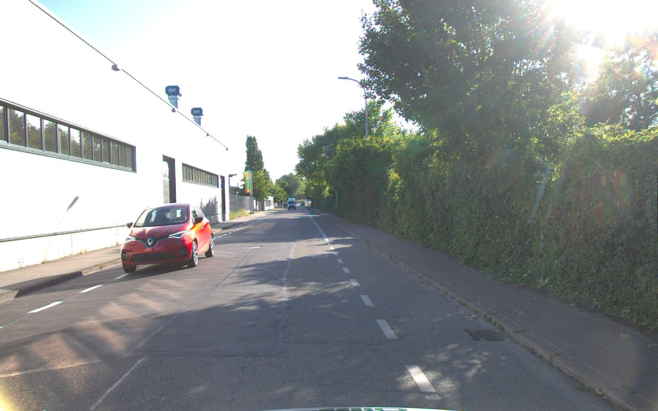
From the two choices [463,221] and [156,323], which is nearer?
[156,323]

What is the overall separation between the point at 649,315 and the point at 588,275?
1.65 m

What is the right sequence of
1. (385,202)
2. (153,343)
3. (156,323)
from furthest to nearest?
(385,202), (156,323), (153,343)

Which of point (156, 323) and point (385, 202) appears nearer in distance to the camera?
point (156, 323)

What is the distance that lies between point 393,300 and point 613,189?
3.53 meters

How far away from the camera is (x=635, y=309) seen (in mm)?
6841

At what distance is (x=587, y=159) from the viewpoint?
8.93 m

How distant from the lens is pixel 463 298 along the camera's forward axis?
29.2 ft

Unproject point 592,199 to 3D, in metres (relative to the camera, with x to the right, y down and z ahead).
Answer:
(3.81, -0.04, 8.17)

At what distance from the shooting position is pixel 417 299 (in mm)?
8994

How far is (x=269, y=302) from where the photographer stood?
27.8ft

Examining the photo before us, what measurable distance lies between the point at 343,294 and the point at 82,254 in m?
13.1

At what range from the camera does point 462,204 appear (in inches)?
549

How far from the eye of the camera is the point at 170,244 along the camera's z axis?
13.4 metres

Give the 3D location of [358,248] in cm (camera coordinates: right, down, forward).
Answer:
(83, 151, 1900)

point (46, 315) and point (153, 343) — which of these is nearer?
point (153, 343)

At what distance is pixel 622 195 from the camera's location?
7.18 meters

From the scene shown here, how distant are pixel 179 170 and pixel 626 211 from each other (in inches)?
1206

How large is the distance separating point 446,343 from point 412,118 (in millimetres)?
7426

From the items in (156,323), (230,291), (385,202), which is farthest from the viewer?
(385,202)

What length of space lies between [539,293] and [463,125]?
183 inches

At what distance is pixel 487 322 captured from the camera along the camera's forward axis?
7.34m

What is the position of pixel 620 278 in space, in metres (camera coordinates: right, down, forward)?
(3.79, 0.97, 7.33)
